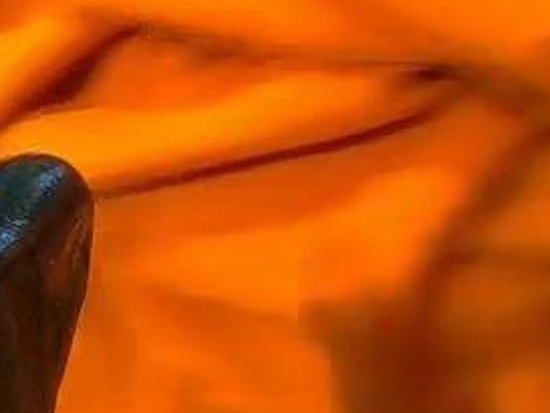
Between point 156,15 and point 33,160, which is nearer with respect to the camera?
point 33,160

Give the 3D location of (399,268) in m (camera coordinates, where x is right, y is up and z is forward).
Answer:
(0.025, -0.013, 0.165)

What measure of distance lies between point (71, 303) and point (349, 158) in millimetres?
87

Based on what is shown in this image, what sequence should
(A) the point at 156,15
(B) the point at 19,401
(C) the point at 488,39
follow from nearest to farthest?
(B) the point at 19,401 < (C) the point at 488,39 < (A) the point at 156,15

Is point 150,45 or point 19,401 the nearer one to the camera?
point 19,401

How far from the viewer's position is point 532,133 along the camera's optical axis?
0.150 meters

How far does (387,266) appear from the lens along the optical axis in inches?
6.49

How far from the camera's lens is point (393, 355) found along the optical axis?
6.92 inches

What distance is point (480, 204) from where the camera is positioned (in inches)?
6.33

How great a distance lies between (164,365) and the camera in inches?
7.68

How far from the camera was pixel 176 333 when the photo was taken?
19.0 cm

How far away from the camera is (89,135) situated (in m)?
0.191

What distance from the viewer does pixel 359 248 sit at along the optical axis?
16.7 centimetres

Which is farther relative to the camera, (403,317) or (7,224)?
(403,317)

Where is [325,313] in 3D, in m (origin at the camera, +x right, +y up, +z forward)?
(0.010, -0.022, 0.170)

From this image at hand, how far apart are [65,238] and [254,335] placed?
93 mm

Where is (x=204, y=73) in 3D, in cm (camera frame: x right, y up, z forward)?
(-1.6, 3.1, 18.8)

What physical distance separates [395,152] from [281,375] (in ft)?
0.185

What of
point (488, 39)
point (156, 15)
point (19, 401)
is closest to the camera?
point (19, 401)

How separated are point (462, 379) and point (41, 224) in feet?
0.392

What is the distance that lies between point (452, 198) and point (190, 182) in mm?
59

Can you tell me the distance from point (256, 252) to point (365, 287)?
0.025m

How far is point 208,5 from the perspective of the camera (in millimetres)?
182
